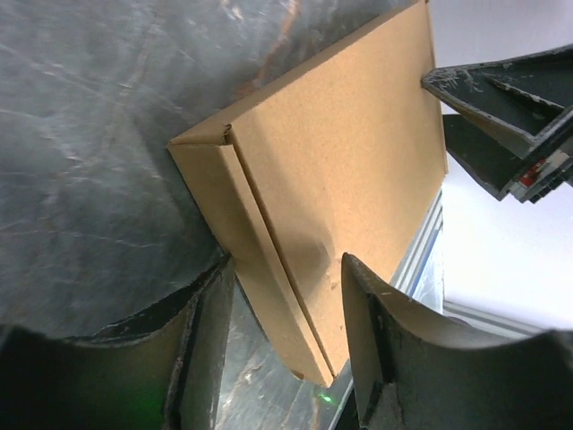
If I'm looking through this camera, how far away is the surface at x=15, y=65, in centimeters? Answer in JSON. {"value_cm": 8.4}
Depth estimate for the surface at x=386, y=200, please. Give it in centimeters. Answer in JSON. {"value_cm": 19.6}
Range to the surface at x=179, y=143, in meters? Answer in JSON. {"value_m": 0.117}
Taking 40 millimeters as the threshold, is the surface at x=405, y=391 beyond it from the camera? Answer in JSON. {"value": true}
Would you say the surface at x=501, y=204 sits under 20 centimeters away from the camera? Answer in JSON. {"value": false}
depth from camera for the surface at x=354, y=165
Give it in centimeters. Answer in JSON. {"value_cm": 16.6}
